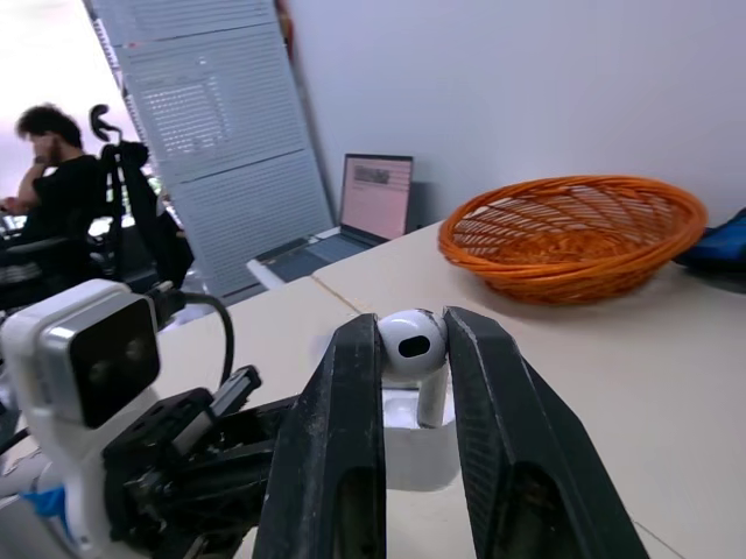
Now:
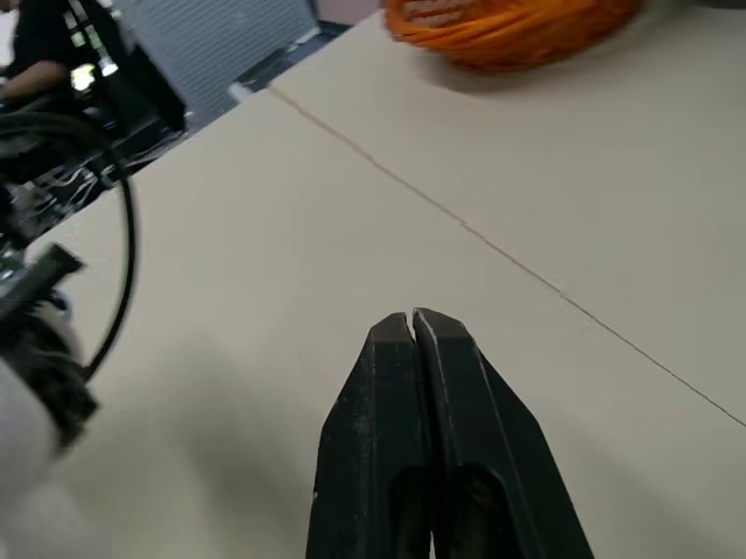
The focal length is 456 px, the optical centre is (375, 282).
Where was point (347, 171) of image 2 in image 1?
hidden
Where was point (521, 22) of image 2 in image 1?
[572, 273]
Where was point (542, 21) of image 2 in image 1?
[589, 275]
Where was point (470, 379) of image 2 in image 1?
on the gripper
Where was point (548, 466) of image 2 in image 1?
on the gripper
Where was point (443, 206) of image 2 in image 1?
hidden
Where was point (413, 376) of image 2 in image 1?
on the gripper
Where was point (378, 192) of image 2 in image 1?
hidden
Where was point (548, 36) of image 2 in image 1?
[589, 286]
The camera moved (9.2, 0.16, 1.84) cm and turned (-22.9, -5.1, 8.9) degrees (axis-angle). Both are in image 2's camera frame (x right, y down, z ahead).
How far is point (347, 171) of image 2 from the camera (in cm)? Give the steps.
In image 1: hidden, so can't triangulate
Depth by eye ≈ 45.5 cm
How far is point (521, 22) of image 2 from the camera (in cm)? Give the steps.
In image 1: (572, 273)
Lens distortion: small
Without the rotation = (572, 273) rotated by (22.9, 5.1, -8.9) degrees = (628, 33)
Parallax in x = 628 - 521 = 107 px
Pixels from centre = 628 - 375 = 253 px
Depth = (focal length × move right - pixels from centre × move ahead) / parallax = (456 × 9.2 - 253 × 1.84) / 107 = (4195.2 - 465.52) / 107 = 3729.68 / 107 = 34.9 cm
